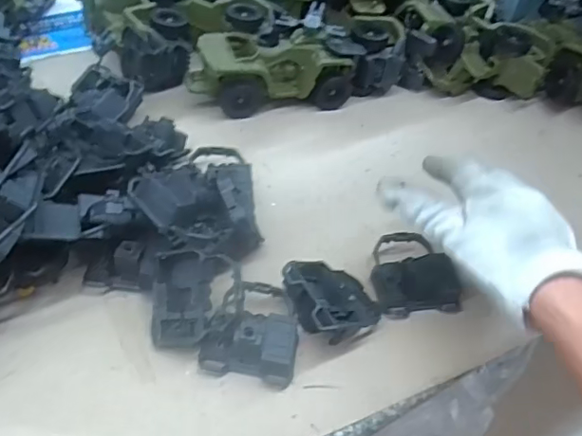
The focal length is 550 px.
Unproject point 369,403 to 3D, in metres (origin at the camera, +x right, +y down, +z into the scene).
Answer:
(0.056, 0.133, 0.396)

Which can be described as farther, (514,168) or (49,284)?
(514,168)

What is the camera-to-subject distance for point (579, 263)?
1.200ft

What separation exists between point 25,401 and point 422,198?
12.09 inches

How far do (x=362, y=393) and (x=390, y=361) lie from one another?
40 millimetres

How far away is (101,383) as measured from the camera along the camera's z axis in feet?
1.231

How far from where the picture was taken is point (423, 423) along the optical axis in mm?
1021

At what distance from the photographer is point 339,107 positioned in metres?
0.673

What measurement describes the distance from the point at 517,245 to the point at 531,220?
0.027 metres

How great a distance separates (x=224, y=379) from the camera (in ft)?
1.287

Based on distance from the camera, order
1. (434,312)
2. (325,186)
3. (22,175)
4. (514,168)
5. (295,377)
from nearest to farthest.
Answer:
(22,175)
(295,377)
(434,312)
(325,186)
(514,168)

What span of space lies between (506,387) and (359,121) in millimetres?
727

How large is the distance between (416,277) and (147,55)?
371 millimetres

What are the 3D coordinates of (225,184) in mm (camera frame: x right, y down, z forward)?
(-52, -27, 429)

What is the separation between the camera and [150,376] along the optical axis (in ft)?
1.268

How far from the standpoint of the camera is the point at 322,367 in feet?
1.353

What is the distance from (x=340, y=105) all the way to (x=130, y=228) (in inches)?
13.14

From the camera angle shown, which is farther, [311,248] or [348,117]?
[348,117]

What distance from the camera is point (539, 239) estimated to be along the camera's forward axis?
1.230ft

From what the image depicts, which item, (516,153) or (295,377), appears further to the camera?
(516,153)

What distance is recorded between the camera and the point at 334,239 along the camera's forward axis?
1.678 feet

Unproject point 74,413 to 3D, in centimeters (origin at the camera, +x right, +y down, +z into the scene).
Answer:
(-14.4, 13.1, 35.6)

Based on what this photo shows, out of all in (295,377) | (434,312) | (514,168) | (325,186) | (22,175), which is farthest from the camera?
(514,168)
